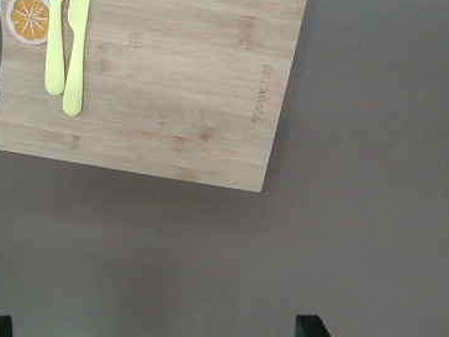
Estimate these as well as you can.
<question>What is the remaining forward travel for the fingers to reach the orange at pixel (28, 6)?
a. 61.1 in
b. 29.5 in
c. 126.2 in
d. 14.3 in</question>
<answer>d</answer>
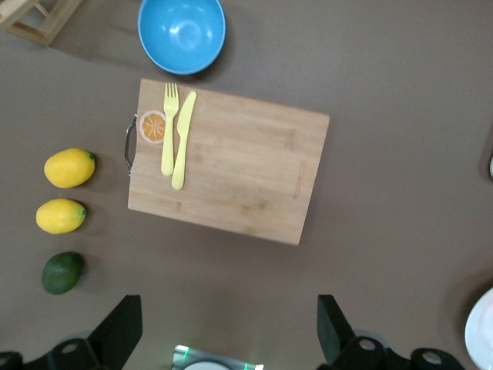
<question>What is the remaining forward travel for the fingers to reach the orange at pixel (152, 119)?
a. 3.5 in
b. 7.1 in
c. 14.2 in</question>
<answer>c</answer>
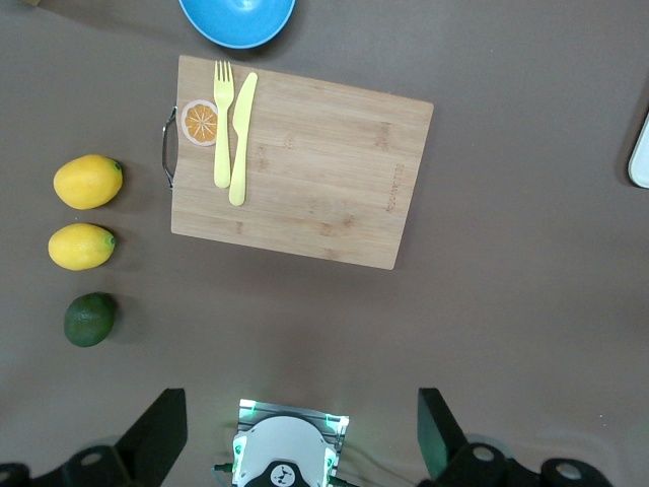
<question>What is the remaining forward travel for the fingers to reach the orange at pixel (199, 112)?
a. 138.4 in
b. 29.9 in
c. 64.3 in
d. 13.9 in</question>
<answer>d</answer>
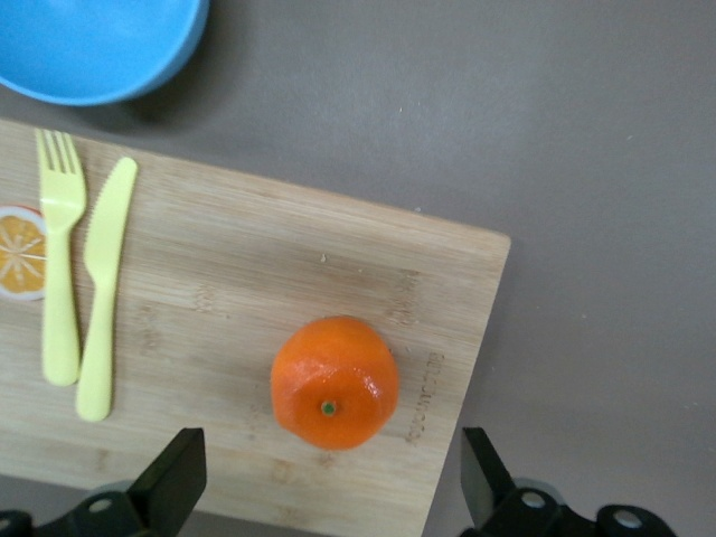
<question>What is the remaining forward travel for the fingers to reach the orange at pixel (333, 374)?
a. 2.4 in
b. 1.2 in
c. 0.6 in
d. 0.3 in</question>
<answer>a</answer>
